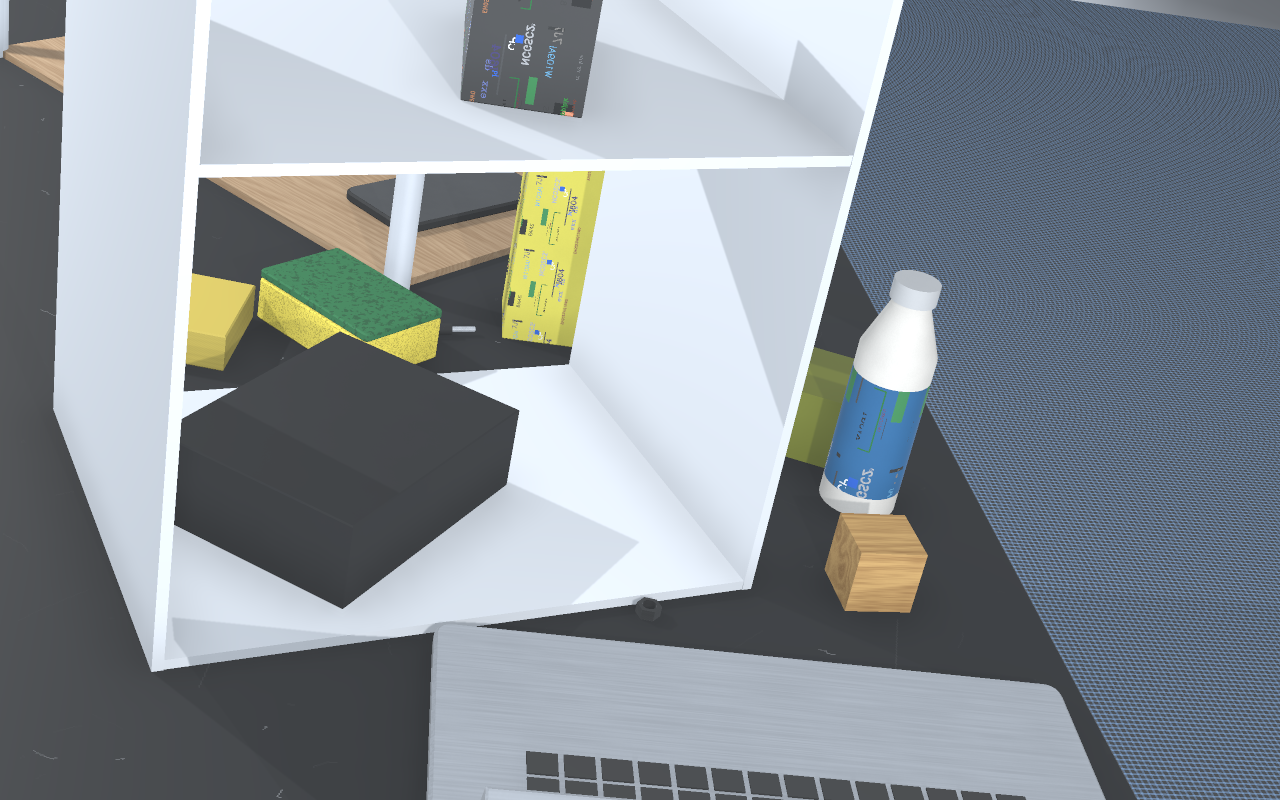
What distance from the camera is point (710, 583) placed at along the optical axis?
1094mm

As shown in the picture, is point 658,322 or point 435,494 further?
point 658,322

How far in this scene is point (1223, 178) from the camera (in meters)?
4.68

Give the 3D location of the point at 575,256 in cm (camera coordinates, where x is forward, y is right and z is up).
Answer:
(129.6, -4.5, 10.1)

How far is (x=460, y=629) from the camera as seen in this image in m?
1.00

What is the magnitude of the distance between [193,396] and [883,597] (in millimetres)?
449

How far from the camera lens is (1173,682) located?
106.15 inches

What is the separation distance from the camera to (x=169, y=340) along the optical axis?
858 mm

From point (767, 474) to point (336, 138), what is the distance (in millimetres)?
341

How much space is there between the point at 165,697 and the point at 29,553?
141 mm

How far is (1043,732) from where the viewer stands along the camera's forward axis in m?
1.02

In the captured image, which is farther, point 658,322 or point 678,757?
point 658,322

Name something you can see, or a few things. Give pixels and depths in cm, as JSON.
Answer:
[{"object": "phone", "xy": [444, 197], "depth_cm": 148.4}, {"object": "bottle", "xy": [884, 400], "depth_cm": 115.9}]

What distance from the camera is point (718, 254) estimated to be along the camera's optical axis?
1.10 meters

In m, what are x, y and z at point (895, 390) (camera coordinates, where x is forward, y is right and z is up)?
(1.155, 0.160, 0.006)

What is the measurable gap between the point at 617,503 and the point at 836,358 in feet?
0.72

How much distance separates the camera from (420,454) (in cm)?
105.5

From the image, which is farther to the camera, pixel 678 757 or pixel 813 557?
pixel 813 557
